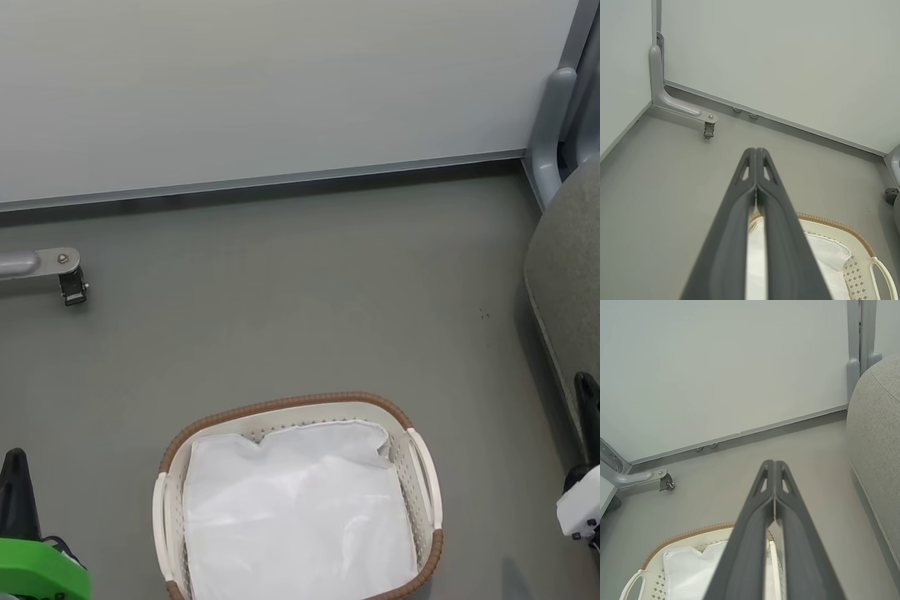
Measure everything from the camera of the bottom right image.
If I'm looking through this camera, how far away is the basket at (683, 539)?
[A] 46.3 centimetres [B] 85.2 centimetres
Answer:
[A] 46.3 centimetres
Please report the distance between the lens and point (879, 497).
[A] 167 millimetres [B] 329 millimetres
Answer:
[B] 329 millimetres
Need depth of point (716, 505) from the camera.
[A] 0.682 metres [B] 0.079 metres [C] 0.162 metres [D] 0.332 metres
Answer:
[A] 0.682 metres
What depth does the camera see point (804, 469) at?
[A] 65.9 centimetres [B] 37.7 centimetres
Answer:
[A] 65.9 centimetres
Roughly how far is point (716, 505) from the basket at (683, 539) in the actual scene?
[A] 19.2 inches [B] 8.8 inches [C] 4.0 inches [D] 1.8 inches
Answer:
[B] 8.8 inches
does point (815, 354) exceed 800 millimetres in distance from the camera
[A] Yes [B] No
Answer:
[B] No
